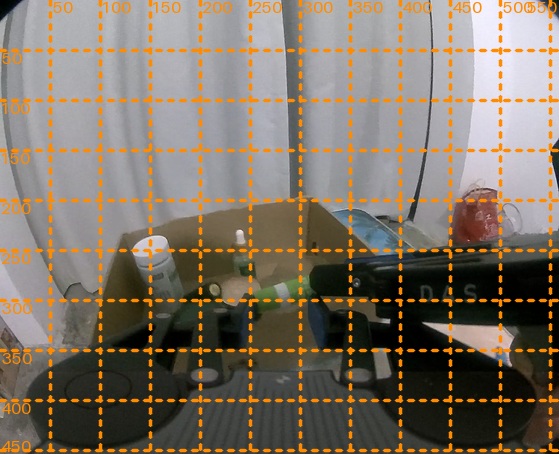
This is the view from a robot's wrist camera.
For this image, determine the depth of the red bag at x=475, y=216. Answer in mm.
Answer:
1019 mm
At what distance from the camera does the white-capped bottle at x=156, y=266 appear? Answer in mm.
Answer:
307 mm
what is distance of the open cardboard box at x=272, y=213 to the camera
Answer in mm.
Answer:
409 mm
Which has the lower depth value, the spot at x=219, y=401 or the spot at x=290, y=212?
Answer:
the spot at x=219, y=401
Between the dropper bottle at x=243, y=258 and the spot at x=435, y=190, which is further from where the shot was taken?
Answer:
the spot at x=435, y=190
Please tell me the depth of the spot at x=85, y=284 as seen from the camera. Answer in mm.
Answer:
1010 mm
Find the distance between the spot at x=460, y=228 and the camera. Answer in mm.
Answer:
1105 mm
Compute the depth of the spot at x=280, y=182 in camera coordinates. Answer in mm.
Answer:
1059 mm
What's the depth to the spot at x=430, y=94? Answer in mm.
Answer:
1066 mm
